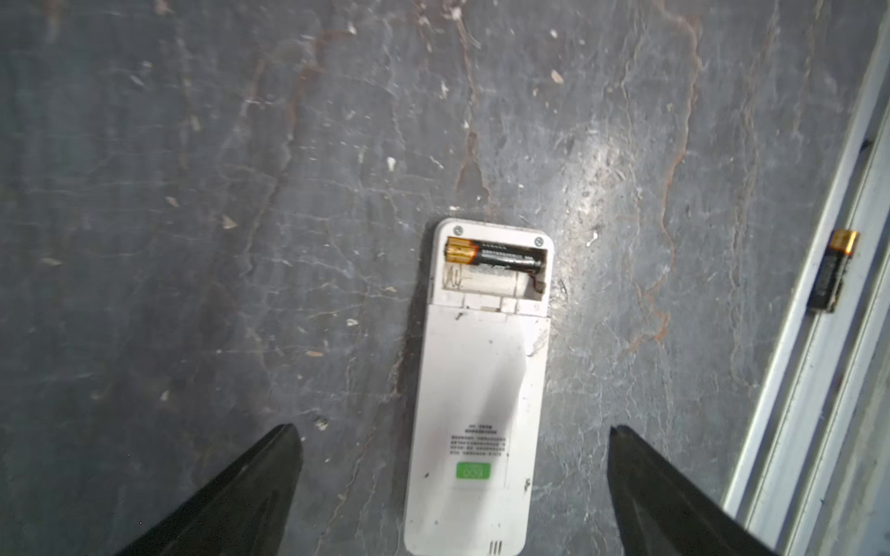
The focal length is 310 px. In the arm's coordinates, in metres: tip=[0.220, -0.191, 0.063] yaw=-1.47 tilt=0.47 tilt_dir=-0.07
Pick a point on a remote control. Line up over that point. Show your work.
Remote control: at (476, 385)
Spot straight below the gripper: (439, 395)
Gap right in the picture ~ 0.016 m
Gap up in the picture ~ 0.004 m
Picture right, in the arm's axes = (cos(yaw), sin(yaw)) = (cos(-1.47), sin(-1.47)) = (0.101, -0.995)
Picture up, in the arm's axes = (-sin(yaw), cos(yaw)) = (0.995, 0.101)
Move = gap right * picture right + gap up * picture up = 0.016 * (0.101, -0.995) + 0.004 * (0.995, 0.101) = (0.006, -0.016) m
Goal = tip + move = (0.220, -0.191) + (0.006, -0.016) = (0.226, -0.207) m
Length of the move = sqrt(0.006**2 + (-0.016)**2) = 0.017 m
Lined up before moving (within 0.02 m)? 0.017 < 0.02, so yes
